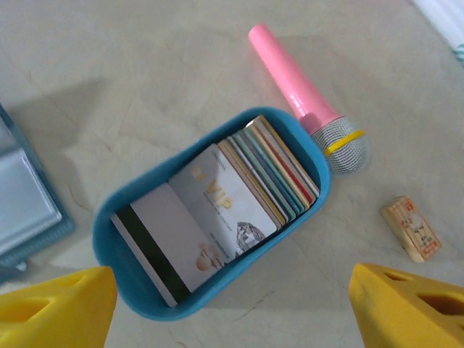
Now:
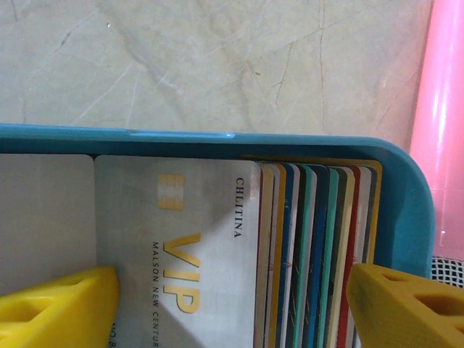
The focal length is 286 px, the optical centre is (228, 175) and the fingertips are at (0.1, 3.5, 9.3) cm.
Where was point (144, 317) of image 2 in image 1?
[219, 221]
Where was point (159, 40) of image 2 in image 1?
[162, 134]
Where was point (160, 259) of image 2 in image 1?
[209, 197]
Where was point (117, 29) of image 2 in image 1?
[147, 140]
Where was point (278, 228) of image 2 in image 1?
[237, 159]
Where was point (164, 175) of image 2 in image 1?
[191, 169]
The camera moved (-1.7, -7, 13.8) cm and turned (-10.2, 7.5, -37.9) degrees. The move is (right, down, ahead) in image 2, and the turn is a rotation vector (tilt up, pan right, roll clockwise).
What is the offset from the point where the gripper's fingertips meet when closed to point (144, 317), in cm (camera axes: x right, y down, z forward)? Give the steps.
In image 1: (219, 221)
Lens distortion: small
Corrected for the turn = (219, 221) rotated by (10.2, -7.5, 37.9) degrees = (174, 146)
Disparity in y = 146 - 317 = -171 px
Pixels from centre = 146 - 175 = -29 px
Depth = (focal length * move down - pixels from centre * move ahead) / disparity = (286 * (-7) - (-29) * 13.8) / (-171) = (-2002 - (-400.2)) / (-171) = -1601.8 / (-171) = 9.4 cm
Right of the camera = (x - centre x) * depth / focal length = (144 - 228) * 9.4 / 286 = -2.8 cm
Down from the camera = (y - centre y) * depth / focal length = (317 - 175) * 9.4 / 286 = 4.7 cm
From the fingertips = (right, down, depth) - fingertips = (-2.8, 4.7, 9.4) - (0.1, 3.5, 9.3) = (-2.9, 1.2, 0.1) cm
Between the fingers? maybe
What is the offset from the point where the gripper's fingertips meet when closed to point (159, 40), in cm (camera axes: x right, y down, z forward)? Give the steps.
In image 1: (162, 134)
Lens distortion: small, but the parallax is too slight for a reliable depth
Depth: about 10.3 cm
Right of the camera = (x - centre x) * depth / focal length = (159 - 228) * 10.3 / 286 = -2.5 cm
Down from the camera = (y - centre y) * depth / focal length = (40 - 175) * 10.3 / 286 = -4.9 cm
From the fingertips = (right, down, depth) - fingertips = (-2.5, -4.9, 10.3) - (0.1, 3.5, 9.3) = (-2.6, -8.4, 1.0) cm
Between the fingers? no
